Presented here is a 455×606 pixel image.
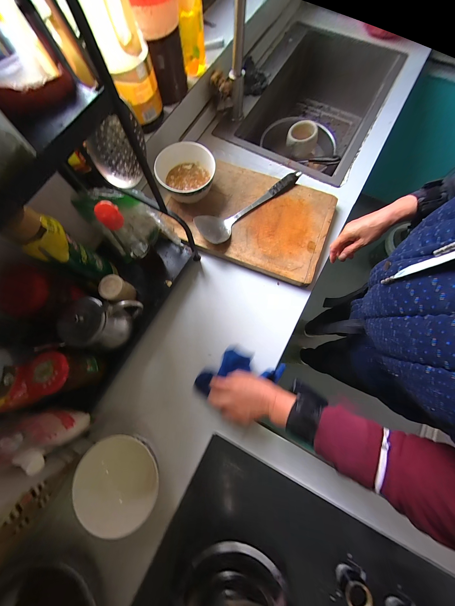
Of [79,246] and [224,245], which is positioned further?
[224,245]

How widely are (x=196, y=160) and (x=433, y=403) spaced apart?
65.8cm

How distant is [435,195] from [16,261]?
0.725m

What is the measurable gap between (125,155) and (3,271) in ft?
0.970

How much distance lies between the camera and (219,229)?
1.771ft

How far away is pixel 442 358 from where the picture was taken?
6.61 inches

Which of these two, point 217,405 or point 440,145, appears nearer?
point 217,405

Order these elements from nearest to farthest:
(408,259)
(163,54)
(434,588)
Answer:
(408,259), (163,54), (434,588)

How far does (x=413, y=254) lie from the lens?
22.5 centimetres

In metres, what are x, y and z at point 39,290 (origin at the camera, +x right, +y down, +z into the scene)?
(-0.351, -0.023, 0.377)

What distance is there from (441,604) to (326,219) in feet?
3.680

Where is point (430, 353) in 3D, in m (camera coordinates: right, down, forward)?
(0.180, 0.045, 0.179)

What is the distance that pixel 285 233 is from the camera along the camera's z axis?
547 millimetres

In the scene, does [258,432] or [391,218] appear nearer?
[391,218]

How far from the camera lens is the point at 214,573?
37.1cm

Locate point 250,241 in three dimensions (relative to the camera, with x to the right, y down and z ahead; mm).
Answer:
(61, -164, 541)

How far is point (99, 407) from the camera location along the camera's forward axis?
1.536 ft

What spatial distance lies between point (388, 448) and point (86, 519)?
0.499 m

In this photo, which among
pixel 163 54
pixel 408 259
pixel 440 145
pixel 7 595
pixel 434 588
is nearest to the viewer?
pixel 408 259

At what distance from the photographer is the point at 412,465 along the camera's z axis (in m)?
0.246

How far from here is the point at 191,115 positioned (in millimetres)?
610

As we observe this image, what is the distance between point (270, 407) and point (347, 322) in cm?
24.3

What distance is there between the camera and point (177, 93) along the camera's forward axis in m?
0.561
